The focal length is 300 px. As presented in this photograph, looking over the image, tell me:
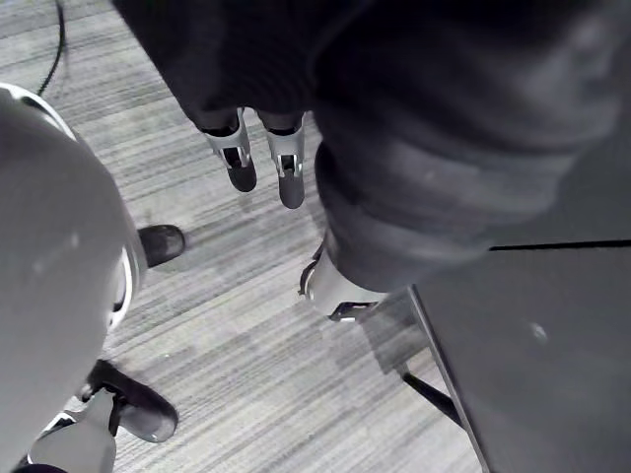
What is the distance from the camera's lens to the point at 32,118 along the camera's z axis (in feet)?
0.366

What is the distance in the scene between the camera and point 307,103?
0.070 metres

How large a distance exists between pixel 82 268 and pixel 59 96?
57.9cm

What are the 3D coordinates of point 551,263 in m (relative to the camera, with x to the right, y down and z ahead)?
(0.183, 0.013, 0.238)

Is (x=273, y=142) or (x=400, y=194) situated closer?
(x=400, y=194)

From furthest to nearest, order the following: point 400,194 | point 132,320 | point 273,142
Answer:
point 132,320
point 273,142
point 400,194

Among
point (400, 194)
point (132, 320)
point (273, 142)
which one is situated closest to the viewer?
point (400, 194)

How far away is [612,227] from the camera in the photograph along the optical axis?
18.9cm

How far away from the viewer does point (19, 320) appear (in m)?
0.092

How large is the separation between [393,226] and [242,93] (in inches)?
1.94

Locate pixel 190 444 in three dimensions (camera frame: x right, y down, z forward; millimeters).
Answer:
(-266, 395, 596)

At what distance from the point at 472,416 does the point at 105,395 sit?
64.5cm

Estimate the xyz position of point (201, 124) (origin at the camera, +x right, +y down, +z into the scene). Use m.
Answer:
(-0.045, -0.045, 0.108)

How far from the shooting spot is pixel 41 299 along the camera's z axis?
0.101m

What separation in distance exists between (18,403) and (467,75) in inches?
5.98

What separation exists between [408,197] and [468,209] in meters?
0.013

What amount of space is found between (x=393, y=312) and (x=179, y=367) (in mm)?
491

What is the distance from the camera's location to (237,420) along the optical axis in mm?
628

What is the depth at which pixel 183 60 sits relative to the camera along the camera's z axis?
0.207 feet

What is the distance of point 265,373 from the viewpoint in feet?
2.102

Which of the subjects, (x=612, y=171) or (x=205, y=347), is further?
(x=205, y=347)

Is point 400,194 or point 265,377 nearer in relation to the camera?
point 400,194

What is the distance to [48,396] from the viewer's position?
110 mm
